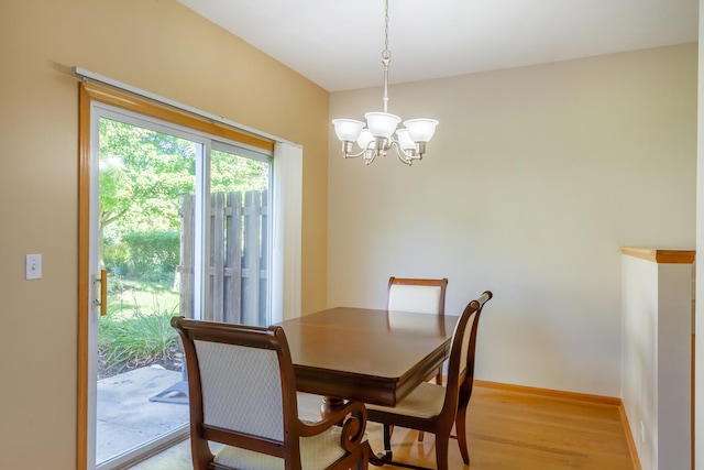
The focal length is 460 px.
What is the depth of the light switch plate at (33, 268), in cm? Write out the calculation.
Endpoints: (33, 253), (34, 279)
Real span ≈ 11.5 cm
Span in the image = √((34 − 33)² + (279 − 253)²) = 26 px
Depth = focal length × real span / span in the image = 460 × 11.5 / 26 = 203.5 cm
